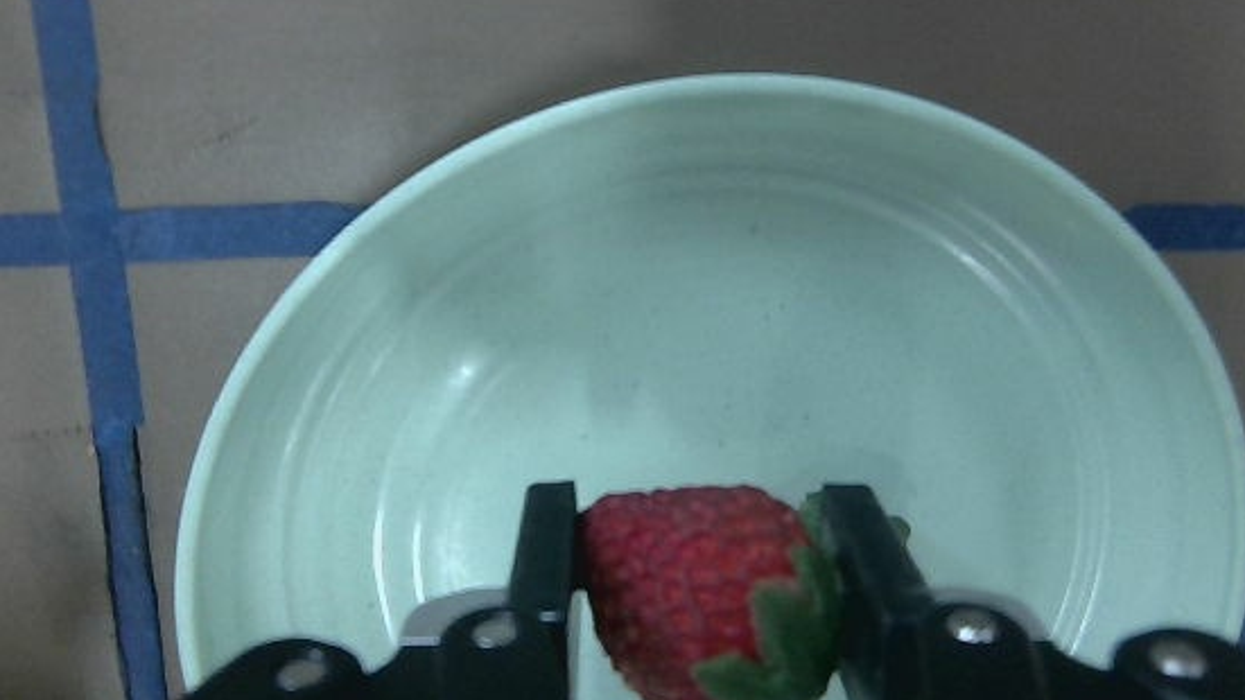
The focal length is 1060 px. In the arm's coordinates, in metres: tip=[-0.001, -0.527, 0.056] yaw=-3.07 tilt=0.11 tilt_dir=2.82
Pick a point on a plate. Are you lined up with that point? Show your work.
Plate: pixel (787, 283)
Spot straight below the gripper: (704, 546)
Gap right in the picture ~ 0.022 m
Gap up in the picture ~ 0.028 m
Picture right, in the arm's axes = (cos(yaw), sin(yaw)) = (cos(-3.07), sin(-3.07)) = (-0.997, -0.072)
Picture up, in the arm's axes = (-sin(yaw), cos(yaw)) = (0.072, -0.997)
Move = gap right * picture right + gap up * picture up = 0.022 * (-0.997, -0.072) + 0.028 * (0.072, -0.997) = (-0.020, -0.029) m
New position = tip + move = (-0.001, -0.527) + (-0.020, -0.029) = (-0.021, -0.556) m
Distance to move = sqrt((-0.020)**2 + (-0.029)**2) = 0.035 m
Lined up (within 0.02 m)? 0.035 >= 0.02, so no
